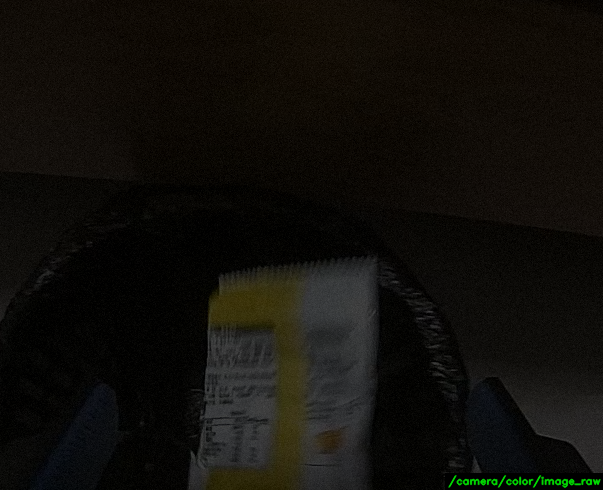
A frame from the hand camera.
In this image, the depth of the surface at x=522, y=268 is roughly 52.1 centimeters.
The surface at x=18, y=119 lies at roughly 26.1 centimeters from the camera.
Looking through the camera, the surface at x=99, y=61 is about 20.7 centimeters away.
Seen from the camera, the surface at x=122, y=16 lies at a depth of 17.9 centimeters.
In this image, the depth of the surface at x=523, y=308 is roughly 50.7 centimeters.
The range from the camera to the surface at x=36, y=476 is 7.6 centimeters.
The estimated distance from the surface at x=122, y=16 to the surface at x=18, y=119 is 12.3 centimeters.
